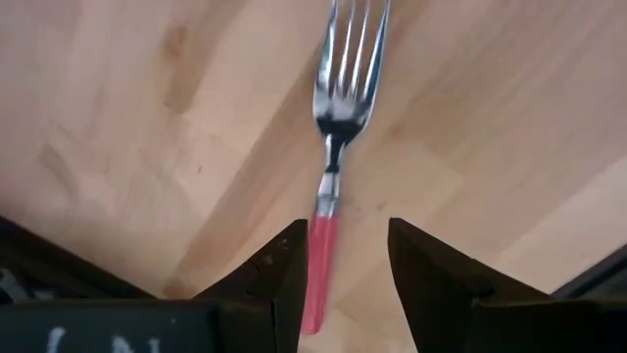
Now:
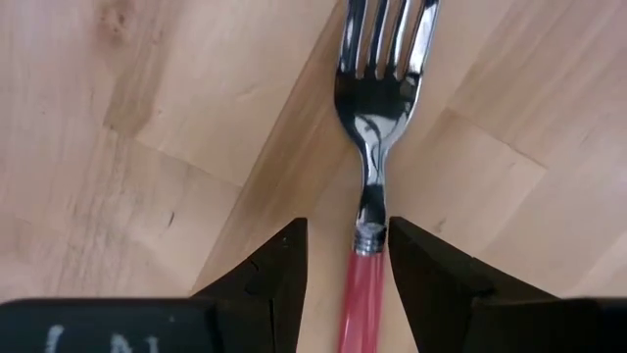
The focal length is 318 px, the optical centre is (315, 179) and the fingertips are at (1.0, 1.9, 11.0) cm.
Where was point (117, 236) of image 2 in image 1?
[164, 176]
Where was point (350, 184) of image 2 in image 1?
[318, 165]
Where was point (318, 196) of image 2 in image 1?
[296, 171]
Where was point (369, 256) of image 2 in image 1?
[326, 218]
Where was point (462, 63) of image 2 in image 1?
[408, 92]
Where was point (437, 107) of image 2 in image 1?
[385, 122]
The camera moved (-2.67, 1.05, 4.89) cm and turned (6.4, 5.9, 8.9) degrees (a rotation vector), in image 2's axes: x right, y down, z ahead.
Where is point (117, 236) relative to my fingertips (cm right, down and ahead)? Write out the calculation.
In image 1: (164, 176)
Lens distortion: small
Without the rotation = (164, 176) rotated by (-6.4, -5.9, -8.9) degrees = (124, 240)
Disparity in x = 124 - 117 = 7 px, too small to triangulate
Depth ~ 11.0 cm
Right of the camera ~ -7.0 cm
Down from the camera ~ 2.0 cm
From the fingertips = (right, down, depth) - fingertips = (-7.0, 2.0, 11.0) - (1.0, 1.9, 11.0) = (-8.0, 0.1, 0.0) cm
Would the fingertips close on that exact spot? no
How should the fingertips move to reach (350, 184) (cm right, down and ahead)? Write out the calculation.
In image 1: (318, 165)
Lens distortion: small
Without the rotation = (318, 165) rotated by (-6.4, -5.9, -8.9) degrees = (286, 203)
Disparity in x = 286 - 350 = -64 px
Pixels from centre = 286 - 315 = -29 px
Depth = (focal length * move right - pixels from centre * move ahead) / disparity = (318 * (-2.67) - (-29) * 4.89) / (-64) = (-849.06 - (-141.81)) / (-64) = -707.25 / (-64) = 11.1 cm
Right of the camera = (x - centre x) * depth / focal length = (350 - 315) * 11.1 / 318 = 1.2 cm
Down from the camera = (y - centre y) * depth / focal length = (184 - 179) * 11.1 / 318 = 0.2 cm
From the fingertips = (right, down, depth) - fingertips = (1.2, 0.2, 11.1) - (1.0, 1.9, 11.0) = (0.2, -1.7, 0.1) cm
Would the fingertips close on that exact spot? maybe
